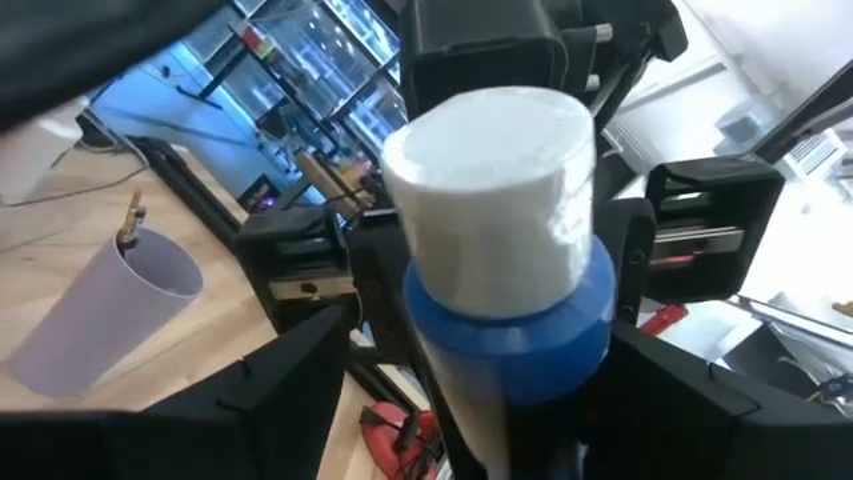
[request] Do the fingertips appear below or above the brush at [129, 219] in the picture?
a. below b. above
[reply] a.
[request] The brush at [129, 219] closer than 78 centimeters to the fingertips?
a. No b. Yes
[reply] b.
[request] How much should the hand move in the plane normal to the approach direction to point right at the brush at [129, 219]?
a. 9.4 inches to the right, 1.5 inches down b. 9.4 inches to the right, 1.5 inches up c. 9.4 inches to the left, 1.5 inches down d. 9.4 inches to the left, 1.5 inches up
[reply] c.
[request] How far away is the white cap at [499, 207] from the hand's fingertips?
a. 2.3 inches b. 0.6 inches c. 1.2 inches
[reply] a.
